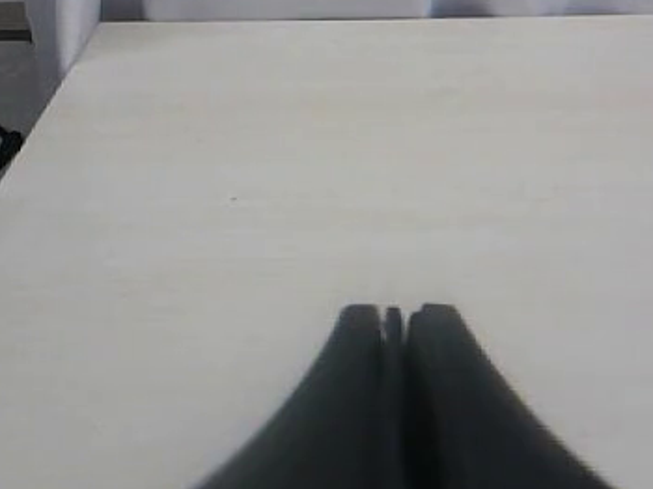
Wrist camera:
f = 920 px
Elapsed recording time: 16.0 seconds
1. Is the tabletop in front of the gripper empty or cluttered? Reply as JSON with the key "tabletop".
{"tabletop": "empty"}
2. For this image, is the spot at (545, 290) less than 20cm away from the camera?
No
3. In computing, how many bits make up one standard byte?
Eight bits
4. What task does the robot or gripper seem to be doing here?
No clear task is visible; the gripper is just pointed at a surface with no objects to handle.
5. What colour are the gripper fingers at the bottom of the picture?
Dark grey, nearly black
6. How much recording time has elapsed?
16.0 seconds
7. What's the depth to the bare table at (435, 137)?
53.2cm
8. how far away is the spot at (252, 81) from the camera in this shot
60.4cm
